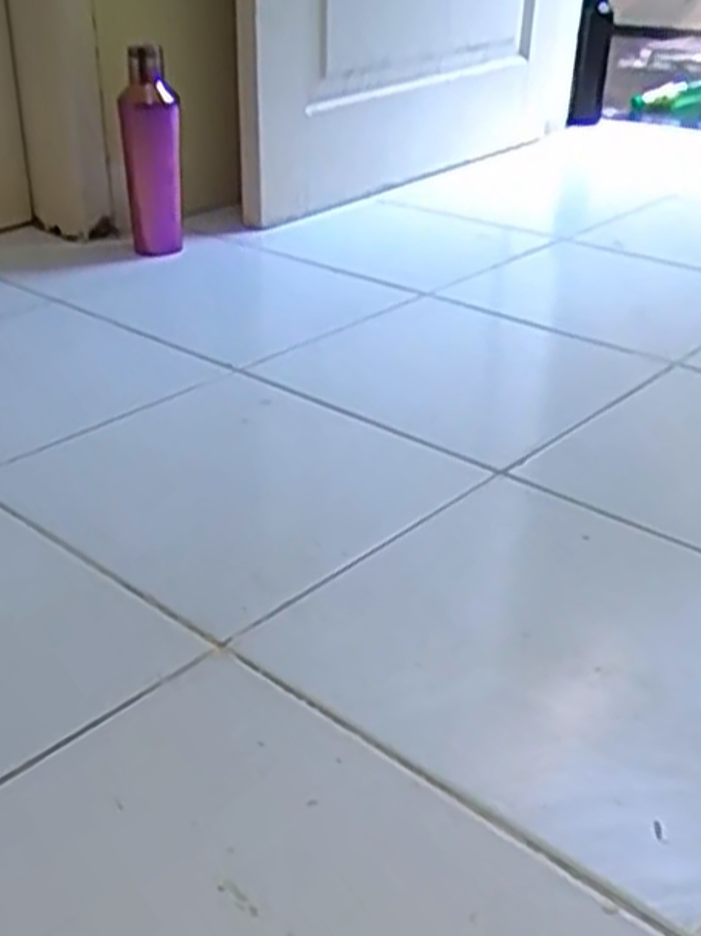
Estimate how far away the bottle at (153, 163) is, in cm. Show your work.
Edges: (142, 44), (163, 255)
Actual span ~ 25.8 cm
Span in the image = sqrt((163 - 142)**2 + (255 - 44)**2) = 212 px
Focal length ~ 1010 px
Depth = focal length * actual span / span in the image = 1010 * 25.8 / 212 = 122.9 cm
